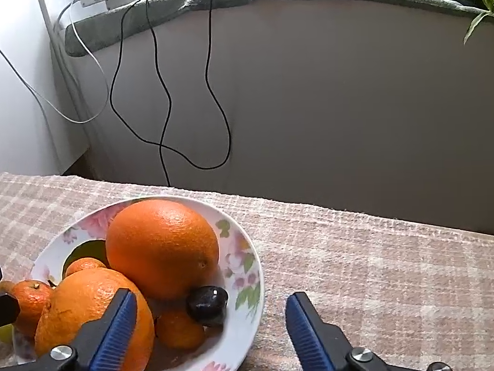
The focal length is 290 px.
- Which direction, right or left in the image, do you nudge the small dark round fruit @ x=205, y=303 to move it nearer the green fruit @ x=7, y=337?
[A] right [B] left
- [B]
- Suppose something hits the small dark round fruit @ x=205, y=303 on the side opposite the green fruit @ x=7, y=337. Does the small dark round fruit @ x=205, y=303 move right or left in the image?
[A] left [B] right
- [A]
